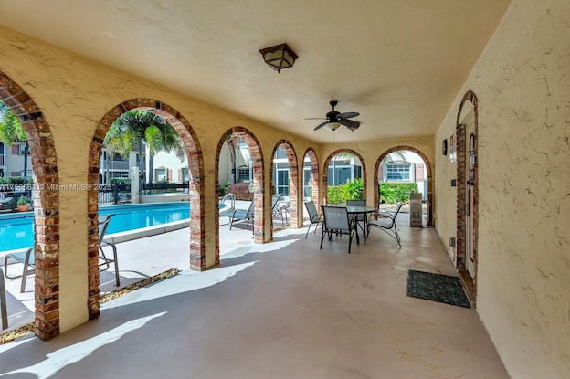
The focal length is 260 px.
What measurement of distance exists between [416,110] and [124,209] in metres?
11.9

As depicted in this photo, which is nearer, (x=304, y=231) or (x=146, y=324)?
(x=146, y=324)

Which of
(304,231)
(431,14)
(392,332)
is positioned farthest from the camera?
(304,231)

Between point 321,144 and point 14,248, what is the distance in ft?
27.3

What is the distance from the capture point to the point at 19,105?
2199 millimetres

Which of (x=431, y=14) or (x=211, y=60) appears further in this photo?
(x=211, y=60)

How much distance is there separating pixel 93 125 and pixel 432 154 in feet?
26.6

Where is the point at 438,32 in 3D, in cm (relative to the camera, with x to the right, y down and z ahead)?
(132, -136, 223)

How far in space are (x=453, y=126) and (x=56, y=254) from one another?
5.58 meters

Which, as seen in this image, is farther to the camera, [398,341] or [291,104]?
[291,104]

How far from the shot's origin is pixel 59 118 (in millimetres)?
2429

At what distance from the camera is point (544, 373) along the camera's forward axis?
4.52ft

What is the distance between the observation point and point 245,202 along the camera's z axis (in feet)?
46.1

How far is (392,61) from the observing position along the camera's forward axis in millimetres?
2803

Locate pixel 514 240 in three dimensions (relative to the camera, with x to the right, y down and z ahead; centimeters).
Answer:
(158, 35, 178)

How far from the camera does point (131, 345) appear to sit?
225 cm

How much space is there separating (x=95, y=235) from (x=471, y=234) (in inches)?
182

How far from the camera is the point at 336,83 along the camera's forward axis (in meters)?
3.43

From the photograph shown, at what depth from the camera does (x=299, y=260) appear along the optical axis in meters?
4.45

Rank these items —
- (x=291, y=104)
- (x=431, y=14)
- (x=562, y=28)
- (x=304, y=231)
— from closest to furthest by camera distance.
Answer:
(x=562, y=28) → (x=431, y=14) → (x=291, y=104) → (x=304, y=231)

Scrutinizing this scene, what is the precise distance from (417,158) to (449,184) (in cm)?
1289

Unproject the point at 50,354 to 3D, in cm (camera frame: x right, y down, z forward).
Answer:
(-191, 135, 214)

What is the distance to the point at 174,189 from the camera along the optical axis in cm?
1522
